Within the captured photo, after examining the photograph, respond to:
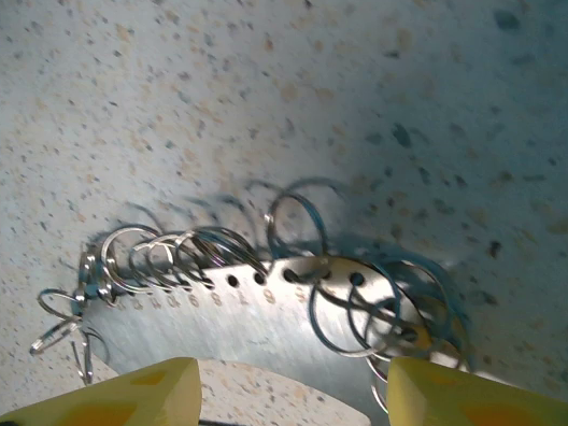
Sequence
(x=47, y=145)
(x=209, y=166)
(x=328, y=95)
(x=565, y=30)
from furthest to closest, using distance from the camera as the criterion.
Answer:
(x=47, y=145) > (x=209, y=166) > (x=328, y=95) > (x=565, y=30)

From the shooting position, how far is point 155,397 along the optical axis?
0.071 metres

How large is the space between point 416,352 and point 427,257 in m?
0.025

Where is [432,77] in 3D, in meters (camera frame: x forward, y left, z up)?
(0.080, -0.028, 0.026)

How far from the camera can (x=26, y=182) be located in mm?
171

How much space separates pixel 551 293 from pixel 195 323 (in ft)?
0.346

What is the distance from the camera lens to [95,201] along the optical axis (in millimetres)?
150

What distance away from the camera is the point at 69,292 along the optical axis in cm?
18.4

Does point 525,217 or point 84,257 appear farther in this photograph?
point 84,257

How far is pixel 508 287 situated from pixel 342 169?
0.043 metres

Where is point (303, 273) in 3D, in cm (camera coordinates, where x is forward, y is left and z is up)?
(11.1, -0.5, -1.6)

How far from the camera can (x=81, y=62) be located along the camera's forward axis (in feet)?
0.426

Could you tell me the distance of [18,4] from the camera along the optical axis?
13.6 cm

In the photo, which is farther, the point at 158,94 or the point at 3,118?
the point at 3,118

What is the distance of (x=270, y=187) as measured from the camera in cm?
10.8

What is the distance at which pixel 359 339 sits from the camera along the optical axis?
0.108 m

